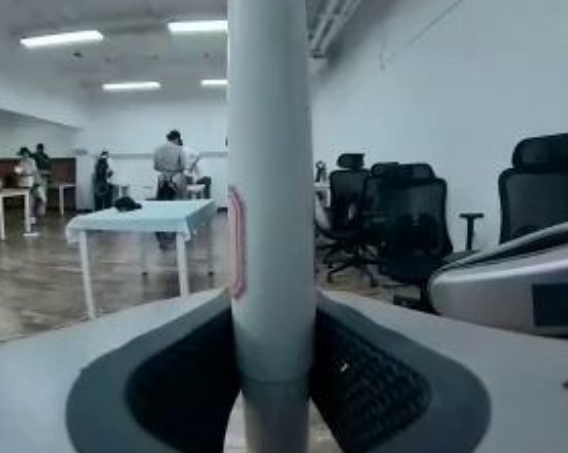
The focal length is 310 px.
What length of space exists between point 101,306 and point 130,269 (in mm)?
1000

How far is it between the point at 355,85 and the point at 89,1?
13.564ft

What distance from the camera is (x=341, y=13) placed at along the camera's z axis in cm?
285.8

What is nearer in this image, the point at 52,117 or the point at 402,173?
the point at 402,173

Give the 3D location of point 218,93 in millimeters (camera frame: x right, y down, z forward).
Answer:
(-1273, -2527, 5460)

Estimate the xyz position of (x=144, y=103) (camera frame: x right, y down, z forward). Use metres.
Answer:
(-2.779, -2.327, 5.402)

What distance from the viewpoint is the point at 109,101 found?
5.349 m

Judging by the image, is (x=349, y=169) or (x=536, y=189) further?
(x=349, y=169)

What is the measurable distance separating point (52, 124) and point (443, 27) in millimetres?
7092

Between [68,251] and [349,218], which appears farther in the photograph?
[68,251]

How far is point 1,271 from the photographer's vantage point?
270.1 cm

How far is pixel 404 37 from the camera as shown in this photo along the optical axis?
244.4 cm

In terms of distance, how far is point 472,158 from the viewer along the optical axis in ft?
6.240

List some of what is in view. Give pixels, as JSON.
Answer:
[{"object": "handle", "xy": [271, 154]}]

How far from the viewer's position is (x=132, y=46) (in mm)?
4609

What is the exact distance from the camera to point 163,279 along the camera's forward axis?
10.014ft

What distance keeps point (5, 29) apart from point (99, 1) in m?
1.728

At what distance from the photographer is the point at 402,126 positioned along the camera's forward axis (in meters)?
2.801
